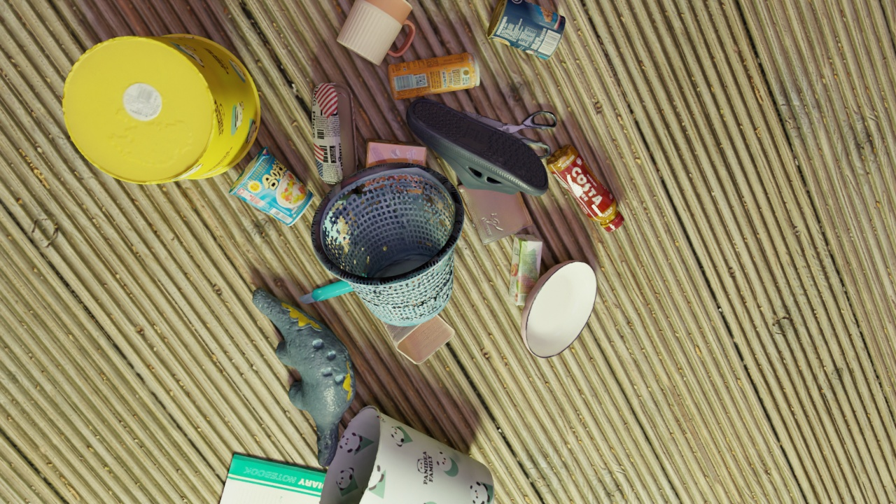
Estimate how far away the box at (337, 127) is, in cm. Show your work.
Opposite edges: (330, 82), (337, 183)
Actual span ≈ 16.6 cm
Span in the image = sqrt((337 - 330)^2 + (183 - 82)^2) = 101 px
Focal length ≈ 640 px
Distance = focal length * actual span / span in the image = 640 * 16.6 / 101 = 105.2 cm
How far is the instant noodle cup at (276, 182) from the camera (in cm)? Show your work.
Opposite edges: (245, 168), (303, 213)
Actual span ≈ 12.1 cm
Span in the image = sqrt((303 - 245)^2 + (213 - 168)^2) = 73 px
Distance = focal length * actual span / span in the image = 640 * 12.1 / 73 = 106.1 cm
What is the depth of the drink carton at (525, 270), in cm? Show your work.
Opposite edges: (528, 234), (521, 306)
Actual span ≈ 13.2 cm
Span in the image = sqrt((528 - 521)^2 + (306 - 234)^2) = 72 px
Distance = focal length * actual span / span in the image = 640 * 13.2 / 72 = 117.3 cm
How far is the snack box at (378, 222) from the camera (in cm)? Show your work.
Opposite edges: (322, 216), (437, 212)
Actual span ≈ 19.7 cm
Span in the image = sqrt((437 - 322)^2 + (216 - 212)^2) = 115 px
Distance = focal length * actual span / span in the image = 640 * 19.7 / 115 = 109.6 cm
